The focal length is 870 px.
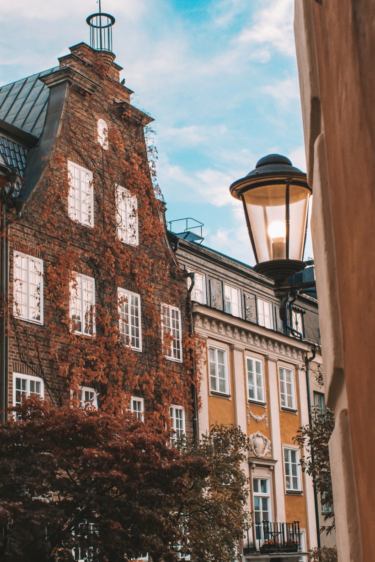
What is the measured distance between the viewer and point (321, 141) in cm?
276

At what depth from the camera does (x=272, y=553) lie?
108 ft

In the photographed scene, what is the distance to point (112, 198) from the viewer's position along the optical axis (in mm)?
28870

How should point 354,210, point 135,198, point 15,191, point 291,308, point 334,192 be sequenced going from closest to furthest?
point 354,210
point 334,192
point 291,308
point 15,191
point 135,198

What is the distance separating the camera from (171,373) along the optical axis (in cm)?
2979

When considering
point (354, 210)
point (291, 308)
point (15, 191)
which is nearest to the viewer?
point (354, 210)

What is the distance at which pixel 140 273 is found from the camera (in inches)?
1153

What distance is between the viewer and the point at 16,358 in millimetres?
23518

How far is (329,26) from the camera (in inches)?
88.1

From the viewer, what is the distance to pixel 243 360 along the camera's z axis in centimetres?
3510

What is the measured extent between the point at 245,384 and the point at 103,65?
13.6 metres

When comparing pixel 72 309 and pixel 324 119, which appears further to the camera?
pixel 72 309

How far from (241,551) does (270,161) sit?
2464 cm

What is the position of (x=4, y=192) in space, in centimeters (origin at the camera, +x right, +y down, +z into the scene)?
(-517, -250, 2451)

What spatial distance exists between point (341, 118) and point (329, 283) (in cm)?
63

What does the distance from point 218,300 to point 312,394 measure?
8.29 meters

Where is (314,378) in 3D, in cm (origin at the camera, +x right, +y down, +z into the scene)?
(603, 462, 4143)

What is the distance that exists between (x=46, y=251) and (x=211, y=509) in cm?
877

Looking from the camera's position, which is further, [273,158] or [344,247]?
[273,158]

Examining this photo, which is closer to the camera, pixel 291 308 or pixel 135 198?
pixel 291 308

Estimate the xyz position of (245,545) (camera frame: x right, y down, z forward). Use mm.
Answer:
(2172, 9873, 32374)

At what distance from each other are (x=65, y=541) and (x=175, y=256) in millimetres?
16019

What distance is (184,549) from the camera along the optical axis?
22.6 metres
